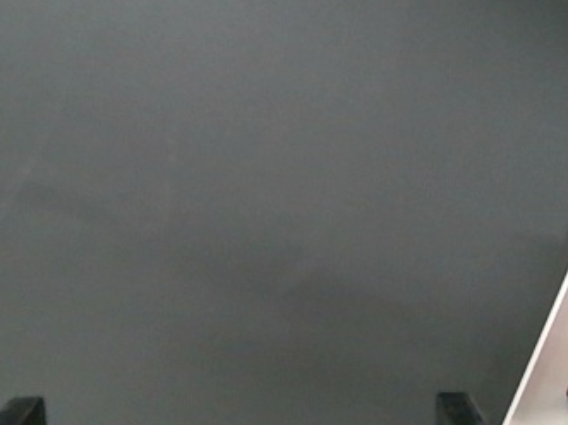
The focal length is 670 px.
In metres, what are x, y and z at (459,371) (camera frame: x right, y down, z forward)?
(0.156, 0.141, 0.600)

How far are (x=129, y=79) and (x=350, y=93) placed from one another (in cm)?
18.0

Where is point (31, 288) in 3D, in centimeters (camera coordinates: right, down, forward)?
(-21.4, 6.4, 56.6)

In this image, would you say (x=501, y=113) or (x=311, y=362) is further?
(x=311, y=362)

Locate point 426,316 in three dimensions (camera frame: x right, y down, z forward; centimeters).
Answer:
(12.5, 9.1, 58.7)

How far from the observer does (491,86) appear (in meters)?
0.55

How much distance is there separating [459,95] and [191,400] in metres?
0.35

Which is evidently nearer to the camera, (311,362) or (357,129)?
(357,129)

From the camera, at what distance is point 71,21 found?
52.1 cm

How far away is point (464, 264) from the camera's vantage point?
0.58 metres

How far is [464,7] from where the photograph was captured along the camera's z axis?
53.3cm

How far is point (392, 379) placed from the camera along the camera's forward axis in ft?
1.96

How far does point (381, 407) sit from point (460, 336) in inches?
3.72

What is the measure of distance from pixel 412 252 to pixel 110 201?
10.21 inches

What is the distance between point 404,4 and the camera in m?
0.53

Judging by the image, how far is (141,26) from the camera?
52.4 cm

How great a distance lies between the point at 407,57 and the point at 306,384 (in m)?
0.30

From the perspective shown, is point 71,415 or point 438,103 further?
point 71,415

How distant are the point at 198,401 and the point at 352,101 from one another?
294 mm

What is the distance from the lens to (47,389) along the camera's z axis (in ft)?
1.92

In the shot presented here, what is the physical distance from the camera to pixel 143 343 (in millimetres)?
581
